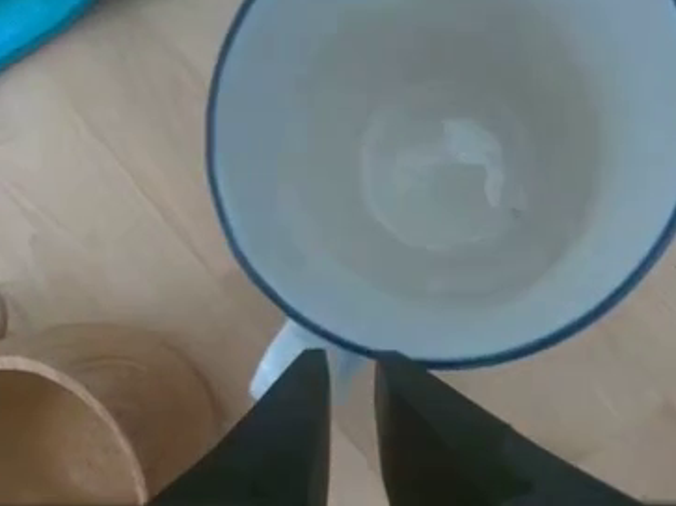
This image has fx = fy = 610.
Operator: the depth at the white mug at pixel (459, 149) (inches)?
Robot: 8.2
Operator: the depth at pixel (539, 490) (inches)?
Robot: 2.4
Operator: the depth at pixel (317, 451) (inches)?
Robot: 2.8
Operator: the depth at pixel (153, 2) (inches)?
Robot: 9.0
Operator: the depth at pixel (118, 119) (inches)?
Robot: 9.2
